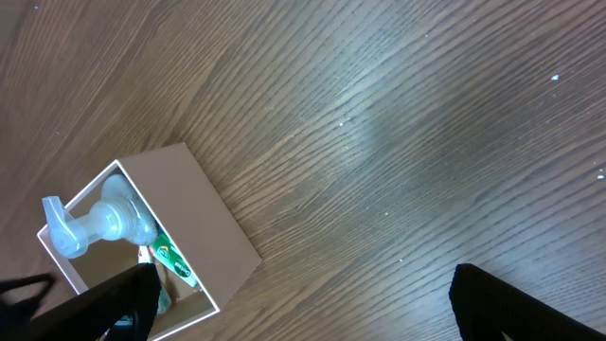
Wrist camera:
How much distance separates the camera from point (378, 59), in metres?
0.303 m
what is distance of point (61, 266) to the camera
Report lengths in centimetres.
37.9 cm
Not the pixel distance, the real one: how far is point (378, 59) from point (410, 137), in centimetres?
8.5 cm
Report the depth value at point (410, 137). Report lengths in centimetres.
31.2 cm
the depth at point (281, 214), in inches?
15.0 in
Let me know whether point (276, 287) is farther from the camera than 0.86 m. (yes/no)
no
